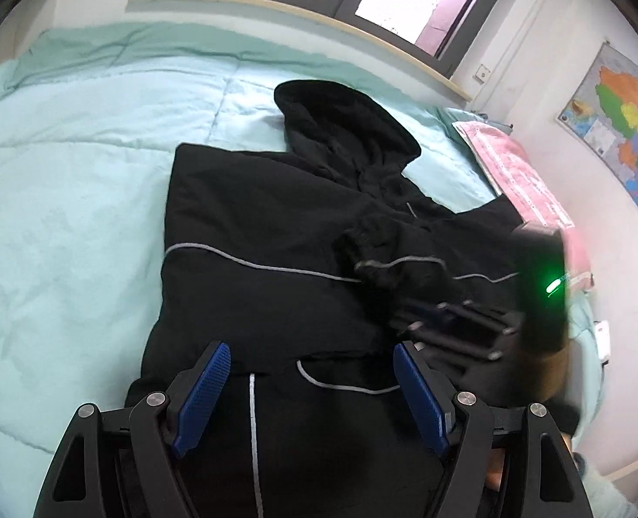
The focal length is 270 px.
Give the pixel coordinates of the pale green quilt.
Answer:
(81,171)

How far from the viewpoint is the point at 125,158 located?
23.7 cm

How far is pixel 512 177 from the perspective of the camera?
2.277 feet

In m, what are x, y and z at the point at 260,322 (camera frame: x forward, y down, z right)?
(0.175, 0.043, -0.040)

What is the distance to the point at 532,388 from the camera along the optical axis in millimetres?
92

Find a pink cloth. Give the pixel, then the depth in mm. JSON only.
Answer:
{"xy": [524, 180], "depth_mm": 683}

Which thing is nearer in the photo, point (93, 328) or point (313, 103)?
point (93, 328)

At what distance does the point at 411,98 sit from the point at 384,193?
790mm

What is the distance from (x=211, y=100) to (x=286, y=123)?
14.5 centimetres

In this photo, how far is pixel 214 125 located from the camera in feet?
1.106

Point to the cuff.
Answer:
[376,253]

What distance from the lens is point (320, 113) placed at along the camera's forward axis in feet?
1.398

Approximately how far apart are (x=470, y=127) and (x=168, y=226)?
1.023 meters

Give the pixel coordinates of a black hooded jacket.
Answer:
[268,236]

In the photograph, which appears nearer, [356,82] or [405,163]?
[405,163]

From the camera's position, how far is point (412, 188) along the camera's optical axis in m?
0.437

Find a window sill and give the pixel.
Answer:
(307, 13)

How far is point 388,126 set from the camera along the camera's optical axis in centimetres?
45.5

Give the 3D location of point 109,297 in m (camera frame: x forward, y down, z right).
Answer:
(0.155, 0.026, -0.157)

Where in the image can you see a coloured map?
(623, 136)

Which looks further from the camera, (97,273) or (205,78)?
(205,78)

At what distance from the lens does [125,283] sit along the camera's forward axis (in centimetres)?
16.7

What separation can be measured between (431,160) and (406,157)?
0.647 ft
